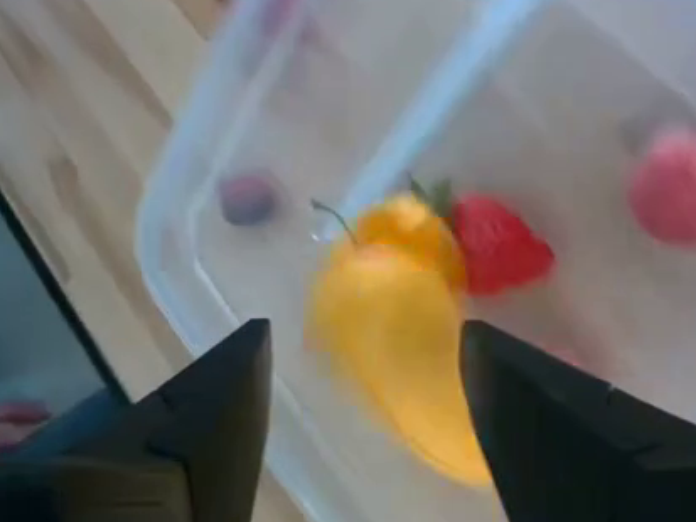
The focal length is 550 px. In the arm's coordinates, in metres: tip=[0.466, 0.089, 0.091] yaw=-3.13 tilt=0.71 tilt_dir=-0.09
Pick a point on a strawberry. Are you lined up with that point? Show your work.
Strawberry: pixel (508, 256)
Spot straight below the gripper: (553, 246)
Gap right in the picture: about -0.012 m
Gap up in the picture: about -0.004 m
Picture right, in the arm's axes = (cos(yaw), sin(yaw)) = (cos(-3.13), sin(-3.13)) = (-1.000, -0.012)
Picture up, in the arm's axes = (-sin(yaw), cos(yaw)) = (0.012, -1.000)
Move = gap right * picture right + gap up * picture up = -0.012 * (-1.000, -0.012) + (-0.004) * (0.012, -1.000) = (0.012, 0.004) m
Target = tip + move = (0.466, 0.089) + (0.012, 0.004) = (0.478, 0.093) m
Distance to move = sqrt(0.012^2 + 0.004^2) = 0.013 m
Lined up (within 0.02 m)? 0.013 < 0.02, so yes
